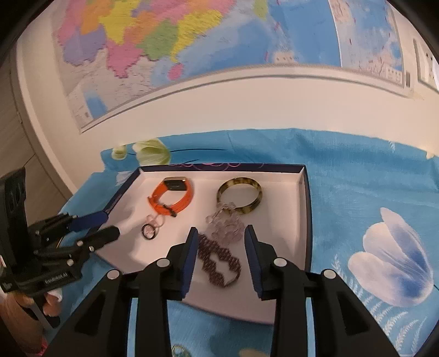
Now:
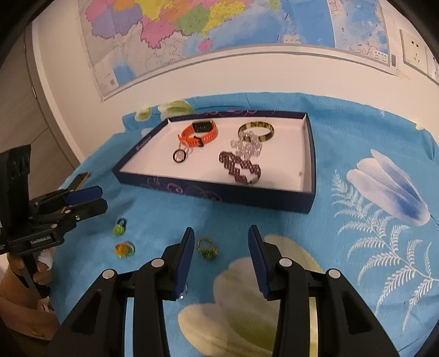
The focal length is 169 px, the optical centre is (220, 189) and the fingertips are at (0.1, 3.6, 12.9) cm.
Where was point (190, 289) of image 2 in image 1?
out of view
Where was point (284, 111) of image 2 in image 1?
[275, 165]
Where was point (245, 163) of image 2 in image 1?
[223, 252]
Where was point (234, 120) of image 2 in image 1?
[213, 175]
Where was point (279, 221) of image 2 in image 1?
[258, 335]
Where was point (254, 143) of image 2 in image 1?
[235, 220]
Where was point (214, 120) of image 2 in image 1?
[189, 176]
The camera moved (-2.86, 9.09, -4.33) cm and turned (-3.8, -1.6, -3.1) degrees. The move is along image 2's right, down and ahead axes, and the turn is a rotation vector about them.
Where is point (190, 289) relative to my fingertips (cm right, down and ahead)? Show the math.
Match in image 1: out of view, so can't triangulate
Depth ≈ 12.6 cm
Right of the camera ≈ -2.6 cm
Down from the camera ≈ 8.7 cm
Offset = (right, down, depth) - fingertips = (-2.6, 8.7, 12.6) - (0.1, 3.6, 12.9) = (-2.7, 5.1, -0.3) cm
Would the fingertips close on that exact spot? no
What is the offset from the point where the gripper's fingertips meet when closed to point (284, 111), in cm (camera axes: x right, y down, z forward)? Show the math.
Match in image 1: (275, 165)
Lens distortion: too large to triangulate
Depth ≈ 25.2 cm
Right of the camera ≈ 11.0 cm
Down from the camera ≈ -13.4 cm
Offset = (right, down, depth) - fingertips = (11.0, -13.4, 25.2) - (0.1, 3.6, 12.9) = (10.9, -17.0, 12.3) cm
Would the fingertips close on that exact spot? no
